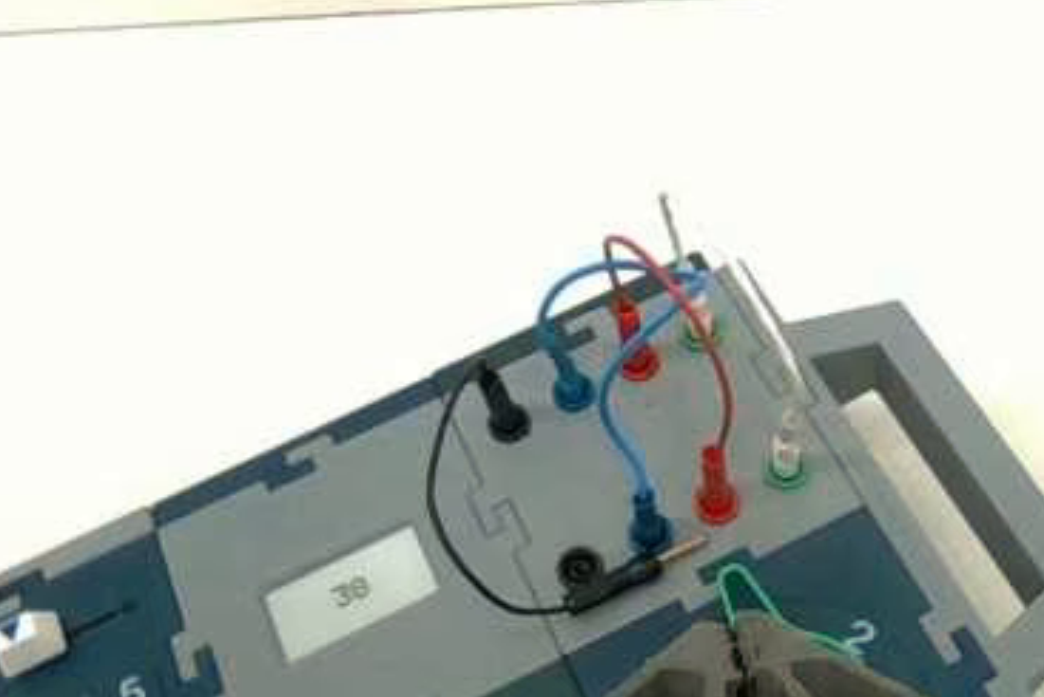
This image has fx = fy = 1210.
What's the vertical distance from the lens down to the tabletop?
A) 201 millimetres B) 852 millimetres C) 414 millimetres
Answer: C)
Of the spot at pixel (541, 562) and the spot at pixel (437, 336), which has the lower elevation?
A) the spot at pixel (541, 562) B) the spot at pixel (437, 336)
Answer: B)
